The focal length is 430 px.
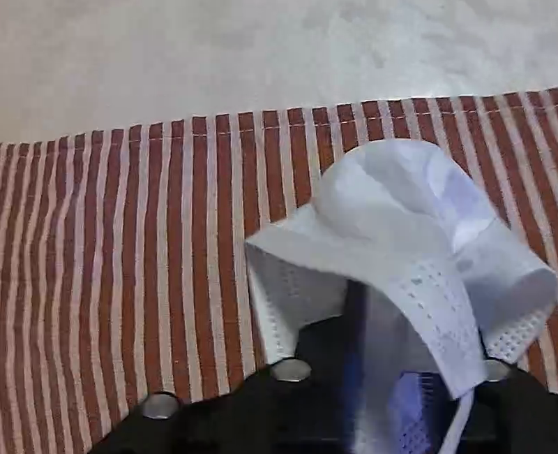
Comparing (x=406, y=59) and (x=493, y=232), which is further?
(x=406, y=59)

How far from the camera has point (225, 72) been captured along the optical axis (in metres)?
0.173

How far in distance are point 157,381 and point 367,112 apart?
0.401ft

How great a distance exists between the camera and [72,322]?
0.147m

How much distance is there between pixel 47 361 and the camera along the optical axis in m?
0.144

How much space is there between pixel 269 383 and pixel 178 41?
159mm

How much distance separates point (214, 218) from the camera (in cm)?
15.1

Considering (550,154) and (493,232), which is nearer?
(493,232)

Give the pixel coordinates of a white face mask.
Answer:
(409,235)

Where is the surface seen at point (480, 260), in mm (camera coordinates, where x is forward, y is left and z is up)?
(112, -56, -10)

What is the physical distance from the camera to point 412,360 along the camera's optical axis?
0.271 ft

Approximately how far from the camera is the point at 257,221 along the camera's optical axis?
147 millimetres

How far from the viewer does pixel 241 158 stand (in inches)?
6.16

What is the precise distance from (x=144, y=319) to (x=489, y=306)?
112 millimetres

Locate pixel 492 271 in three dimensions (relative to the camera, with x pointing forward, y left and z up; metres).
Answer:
(0.111, -0.060, -0.014)

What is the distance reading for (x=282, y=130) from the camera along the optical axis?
15.8 centimetres

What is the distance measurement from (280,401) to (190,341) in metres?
0.065

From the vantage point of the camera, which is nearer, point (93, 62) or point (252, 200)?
point (252, 200)
